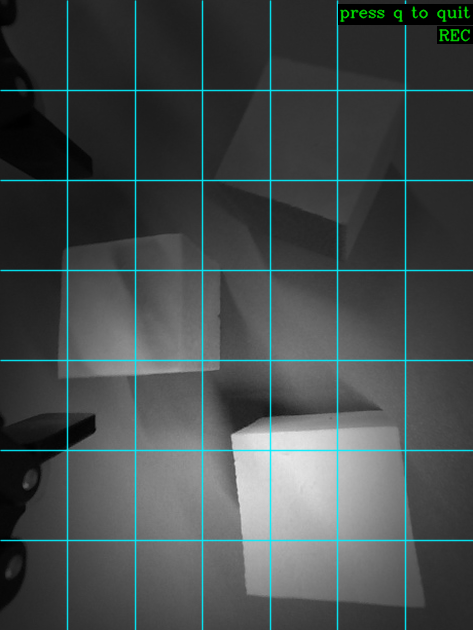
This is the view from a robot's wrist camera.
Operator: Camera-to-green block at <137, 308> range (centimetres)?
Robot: 17.0 centimetres.
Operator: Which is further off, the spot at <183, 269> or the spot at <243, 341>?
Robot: The spot at <243, 341>.
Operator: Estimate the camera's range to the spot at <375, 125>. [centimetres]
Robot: 15.4 centimetres.
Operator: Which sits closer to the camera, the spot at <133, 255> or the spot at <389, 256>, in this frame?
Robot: The spot at <133, 255>.
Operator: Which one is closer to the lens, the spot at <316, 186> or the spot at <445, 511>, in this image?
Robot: The spot at <316, 186>.
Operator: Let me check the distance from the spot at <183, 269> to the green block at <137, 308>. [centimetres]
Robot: 2.6 centimetres.
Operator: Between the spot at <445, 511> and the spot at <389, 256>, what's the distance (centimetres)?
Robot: 12.5 centimetres.
